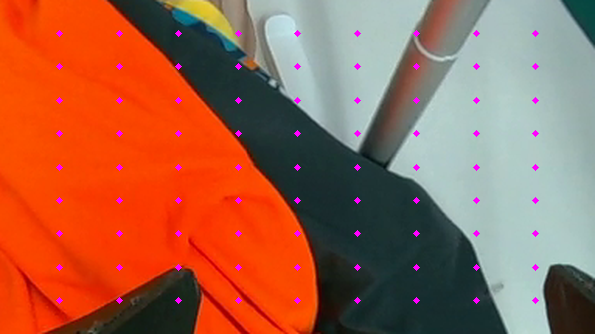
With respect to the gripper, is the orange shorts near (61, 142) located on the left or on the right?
Left, I think.

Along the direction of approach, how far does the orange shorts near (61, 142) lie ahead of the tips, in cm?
Something like 13.3 cm.

